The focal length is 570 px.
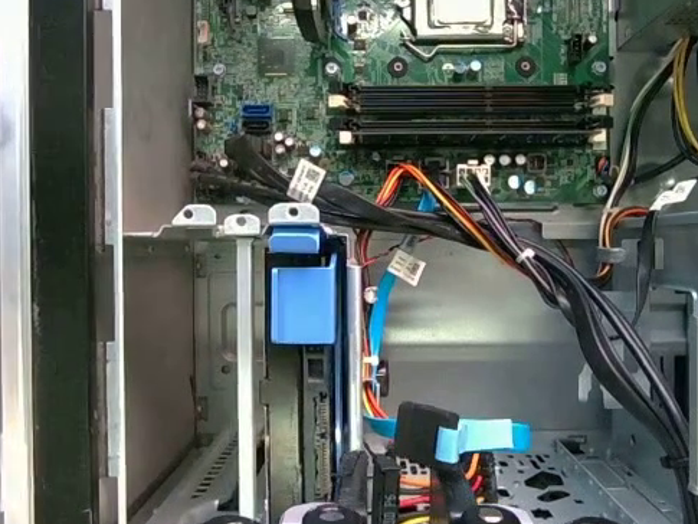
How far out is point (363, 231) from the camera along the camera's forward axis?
28.3cm

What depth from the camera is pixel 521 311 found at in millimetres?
349

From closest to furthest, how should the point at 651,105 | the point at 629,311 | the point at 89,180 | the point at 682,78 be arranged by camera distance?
the point at 89,180, the point at 629,311, the point at 682,78, the point at 651,105

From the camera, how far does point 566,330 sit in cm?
34.8

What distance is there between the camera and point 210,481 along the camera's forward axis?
260 mm

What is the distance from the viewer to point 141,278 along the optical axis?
265 millimetres

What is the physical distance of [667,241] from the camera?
0.265 m

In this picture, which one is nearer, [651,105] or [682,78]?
[682,78]

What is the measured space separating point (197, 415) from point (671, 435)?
25.2cm

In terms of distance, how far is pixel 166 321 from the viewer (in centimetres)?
29.8

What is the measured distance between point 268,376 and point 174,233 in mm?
61

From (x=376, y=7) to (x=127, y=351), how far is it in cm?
23.3

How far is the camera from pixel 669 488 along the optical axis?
0.270m

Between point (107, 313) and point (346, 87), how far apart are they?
0.189 metres

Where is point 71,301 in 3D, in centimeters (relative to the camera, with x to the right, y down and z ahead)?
(-8.7, 1.2, 18.1)

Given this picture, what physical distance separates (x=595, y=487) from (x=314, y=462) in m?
0.159

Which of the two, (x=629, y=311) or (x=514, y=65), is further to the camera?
(x=514, y=65)

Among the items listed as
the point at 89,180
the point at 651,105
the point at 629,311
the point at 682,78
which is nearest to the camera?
the point at 89,180

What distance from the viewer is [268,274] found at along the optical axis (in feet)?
0.647

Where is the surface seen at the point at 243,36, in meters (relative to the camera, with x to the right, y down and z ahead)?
(-0.062, -0.132, 0.333)

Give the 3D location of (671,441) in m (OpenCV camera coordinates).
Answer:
(0.126, 0.070, 0.217)

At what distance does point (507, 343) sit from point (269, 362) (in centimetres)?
19.6

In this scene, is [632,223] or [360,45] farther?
[360,45]
